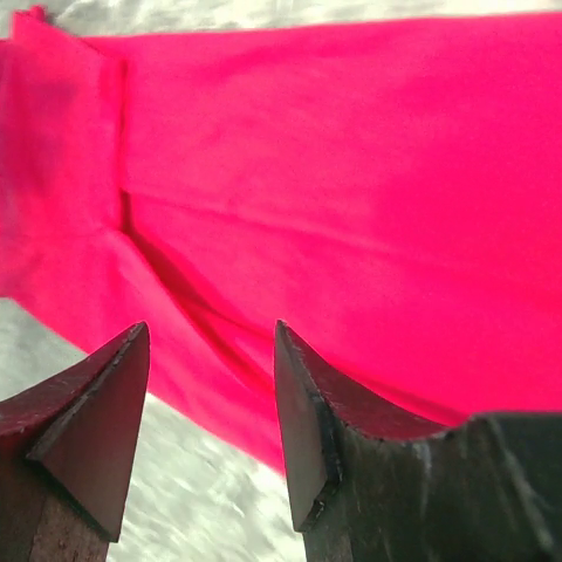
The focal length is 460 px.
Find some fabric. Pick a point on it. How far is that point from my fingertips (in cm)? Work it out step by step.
Where the fingertips would meet: pixel (209, 336), depth ≈ 14.9 cm
Fabric: pixel (371, 186), depth ≈ 21.4 cm
Forward = object depth - fingertip depth = 21.4 - 14.9 = 6.5 cm
Right of the fingertips ≈ 7.3 cm
Down from the fingertips ≈ -6.1 cm
Straight-line distance = √(forward² + right² + down²) = √(6.5² + 7.3² + (-6.1)²) = 11.5 cm
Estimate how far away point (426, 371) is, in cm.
20.8
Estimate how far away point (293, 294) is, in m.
0.245
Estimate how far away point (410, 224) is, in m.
0.206
